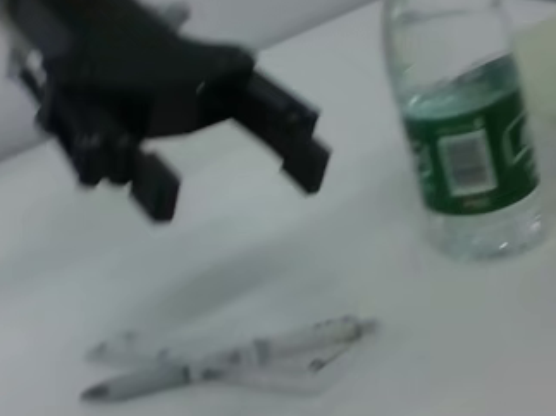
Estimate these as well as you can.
Operator: Estimate the real-world distance between point (436, 55) and point (42, 38). Answer in a sentence.
Robot: I'd say 0.173m.
Operator: Can you measure point (362, 188) to point (154, 301)? Answer in a sentence.
Robot: It comes to 0.148m.
Operator: Compare the depth of point (436, 55) and point (362, 188). Which is farther? Tell me briefly.
Robot: point (362, 188)
Operator: Hey, which is nearer the camera, point (544, 289) or point (154, 301)? Tell me briefly.
Robot: Point (544, 289), by the look of it.
Operator: Which is further into the scene, point (150, 317) or point (42, 38)? Answer in a sentence.
Robot: My answer is point (150, 317).
